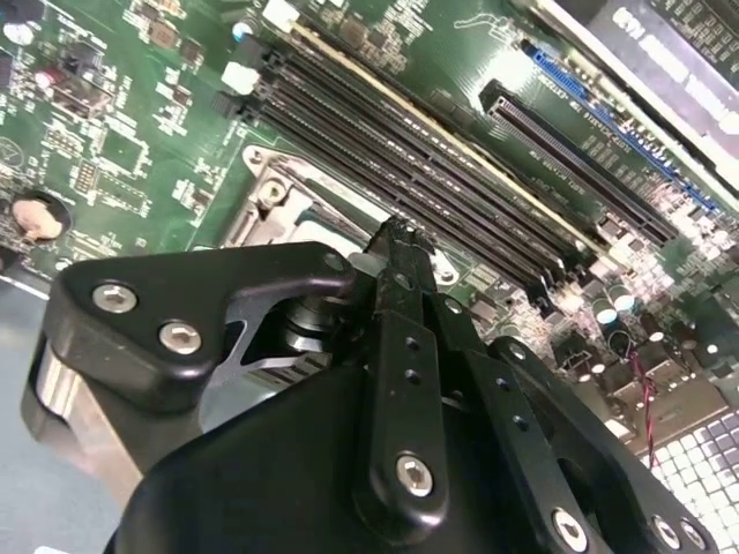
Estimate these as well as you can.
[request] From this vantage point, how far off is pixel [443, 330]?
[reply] 110 mm
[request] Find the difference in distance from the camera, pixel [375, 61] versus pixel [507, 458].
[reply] 80 mm
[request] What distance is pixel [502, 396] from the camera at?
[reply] 88 mm
